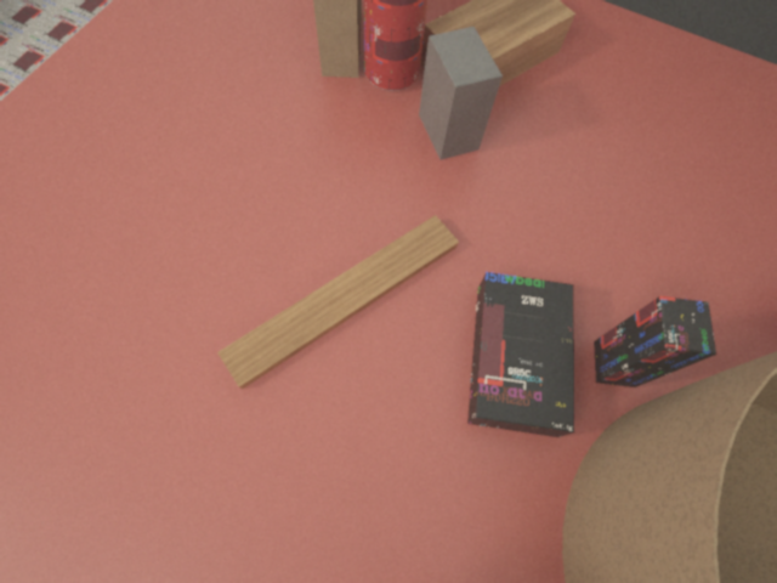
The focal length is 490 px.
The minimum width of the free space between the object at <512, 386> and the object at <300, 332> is 0.04m.
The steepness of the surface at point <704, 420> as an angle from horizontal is 90°.
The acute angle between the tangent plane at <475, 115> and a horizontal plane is 90°.
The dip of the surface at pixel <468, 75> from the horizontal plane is 1°.
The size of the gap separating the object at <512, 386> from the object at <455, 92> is 0.13m.
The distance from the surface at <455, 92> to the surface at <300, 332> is 0.21m.
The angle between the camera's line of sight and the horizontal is 67°.
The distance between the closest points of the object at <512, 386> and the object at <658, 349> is 0.03m.
